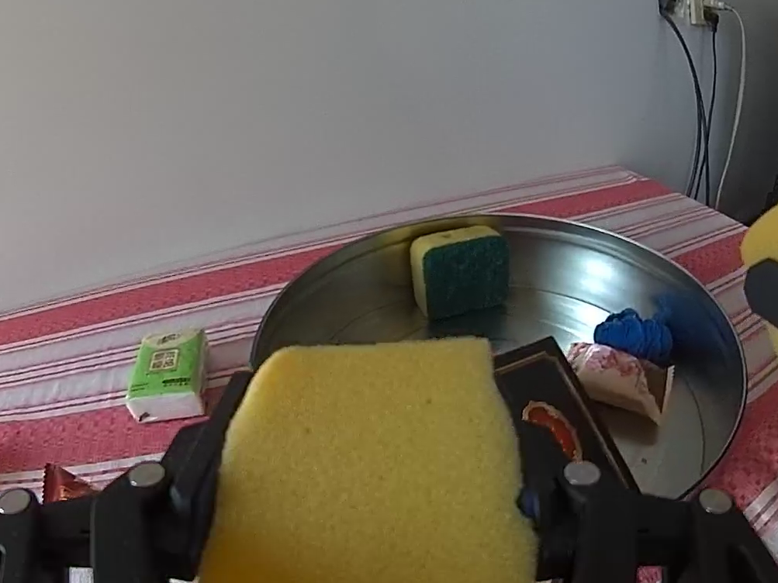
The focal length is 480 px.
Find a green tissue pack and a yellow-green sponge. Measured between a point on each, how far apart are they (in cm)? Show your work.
Green tissue pack: pixel (168, 376), depth ≈ 27.7 cm
Yellow-green sponge: pixel (459, 271), depth ≈ 32.6 cm
Difference in the image plane ≈ 20.0 cm
Depth difference = 32.6 - 27.7 = 4.9 cm
Straight-line distance = sqrt(difference in the image plane^2 + depth difference^2) = sqrt(20.0^2 + 4.9^2) = 20.6 cm
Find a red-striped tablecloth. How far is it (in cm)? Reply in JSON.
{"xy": [13, 353], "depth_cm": 34.5}
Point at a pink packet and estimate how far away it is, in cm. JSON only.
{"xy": [618, 380], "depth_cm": 24.1}
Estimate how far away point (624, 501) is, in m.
0.07
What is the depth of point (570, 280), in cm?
33.5
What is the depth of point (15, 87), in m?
0.33
